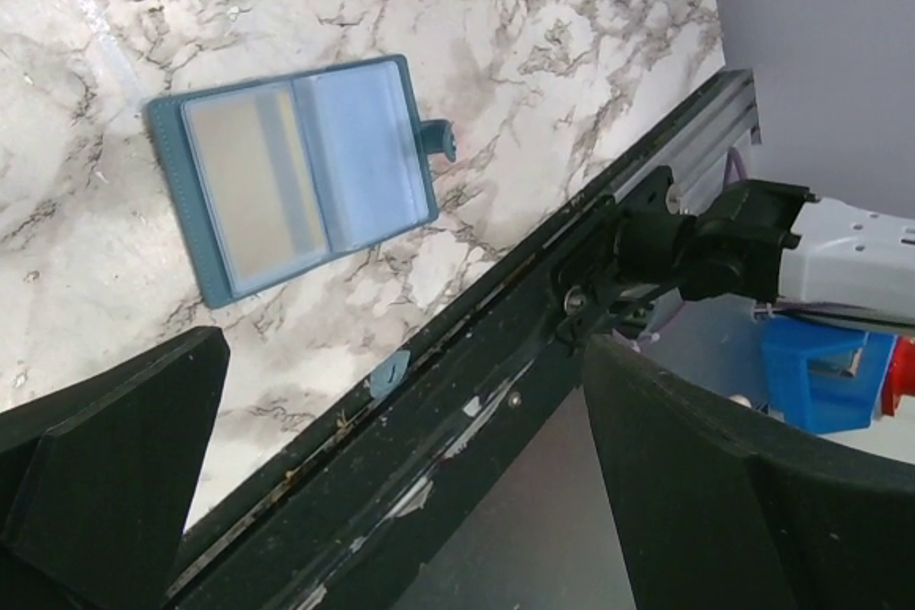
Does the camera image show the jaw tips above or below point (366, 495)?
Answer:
Above
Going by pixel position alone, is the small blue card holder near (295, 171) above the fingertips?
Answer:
Yes
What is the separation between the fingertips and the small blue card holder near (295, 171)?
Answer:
Roughly 20.0 centimeters
